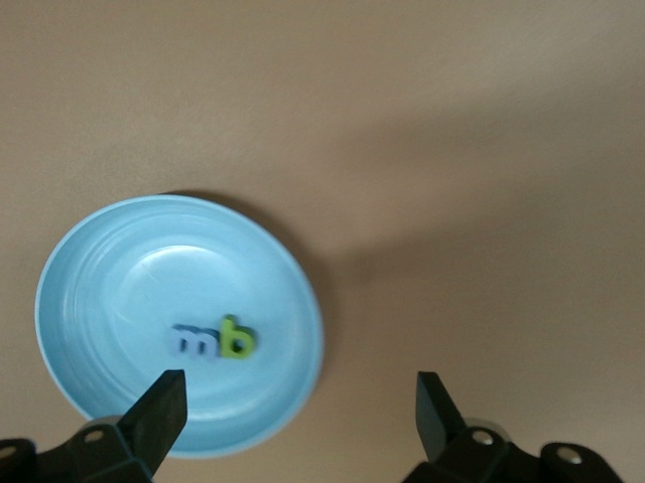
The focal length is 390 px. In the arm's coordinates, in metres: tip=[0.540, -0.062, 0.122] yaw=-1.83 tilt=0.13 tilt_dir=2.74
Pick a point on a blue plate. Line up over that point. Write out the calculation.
Blue plate: at (162, 282)
Where the gripper would land: (313, 305)
Offset right in the picture: about -0.111 m
Offset up in the picture: about 0.011 m
Picture right, in the arm's axes = (cos(yaw), sin(yaw)) = (cos(-1.83), sin(-1.83)) = (-0.256, -0.967)
Picture up, in the arm's axes = (-sin(yaw), cos(yaw)) = (0.967, -0.256)
Move = offset right * picture right + offset up * picture up = -0.111 * (-0.256, -0.967) + 0.011 * (0.967, -0.256) = (0.039, 0.105) m
Target = tip + move = (0.540, -0.062) + (0.039, 0.105) = (0.579, 0.043) m
Length of the move = sqrt(0.039^2 + 0.105^2) = 0.112 m
Already lined up (within 0.02 m)? 0.112 >= 0.02, so no
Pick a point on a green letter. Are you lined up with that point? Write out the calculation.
Green letter: at (236, 341)
Where the gripper would land: (313, 305)
Offset right in the picture: about -0.060 m
Offset up in the picture: about -0.036 m
Picture right, in the arm's axes = (cos(yaw), sin(yaw)) = (cos(-1.83), sin(-1.83)) = (-0.256, -0.967)
Picture up, in the arm's axes = (-sin(yaw), cos(yaw)) = (0.967, -0.256)
Move = offset right * picture right + offset up * picture up = -0.060 * (-0.256, -0.967) + (-0.036) * (0.967, -0.256) = (-0.019, 0.067) m
Target = tip + move = (0.540, -0.062) + (-0.019, 0.067) = (0.521, 0.005) m
Length of the move = sqrt((-0.019)^2 + 0.067^2) = 0.070 m
Lined up (within 0.02 m)? 0.070 >= 0.02, so no
